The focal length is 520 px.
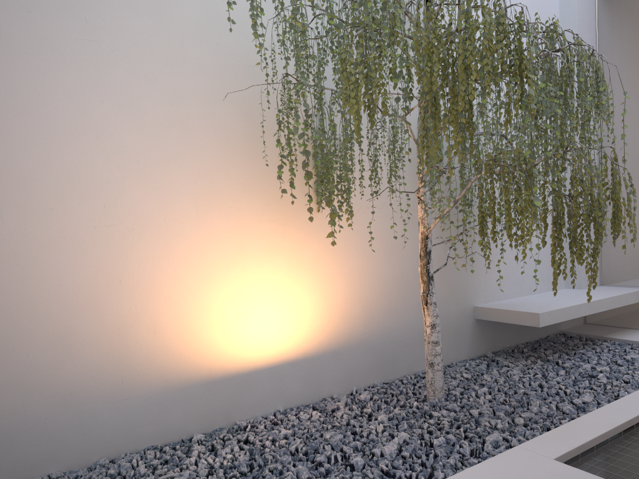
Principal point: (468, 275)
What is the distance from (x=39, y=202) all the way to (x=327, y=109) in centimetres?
157

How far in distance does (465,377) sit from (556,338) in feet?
4.17

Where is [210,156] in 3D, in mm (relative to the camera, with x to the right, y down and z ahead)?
(-1415, -649, 2867)

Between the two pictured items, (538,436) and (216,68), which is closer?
(538,436)

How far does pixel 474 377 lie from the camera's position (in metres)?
3.63

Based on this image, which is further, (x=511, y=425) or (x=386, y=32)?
(x=511, y=425)

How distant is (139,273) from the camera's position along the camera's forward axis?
2.67 m

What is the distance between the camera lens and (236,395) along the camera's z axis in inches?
119

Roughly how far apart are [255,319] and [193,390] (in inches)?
19.3

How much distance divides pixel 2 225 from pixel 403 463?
2.09m

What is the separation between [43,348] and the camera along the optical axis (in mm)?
2430

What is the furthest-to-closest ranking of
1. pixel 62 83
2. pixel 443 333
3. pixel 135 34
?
1. pixel 443 333
2. pixel 135 34
3. pixel 62 83

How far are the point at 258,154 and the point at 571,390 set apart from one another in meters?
2.36

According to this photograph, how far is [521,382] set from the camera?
346 cm

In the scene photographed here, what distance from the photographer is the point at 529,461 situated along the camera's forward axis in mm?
2245

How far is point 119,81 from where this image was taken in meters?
2.58

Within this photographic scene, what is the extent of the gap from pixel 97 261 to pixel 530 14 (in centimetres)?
371

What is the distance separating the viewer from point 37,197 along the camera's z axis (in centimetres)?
239

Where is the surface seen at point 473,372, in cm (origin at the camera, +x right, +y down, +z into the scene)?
(6, 70, 378)

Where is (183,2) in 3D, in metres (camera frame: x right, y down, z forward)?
(-1.51, -1.43, 2.75)

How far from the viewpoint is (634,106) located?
15.0 feet

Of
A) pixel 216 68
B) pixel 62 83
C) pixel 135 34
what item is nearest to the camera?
pixel 62 83
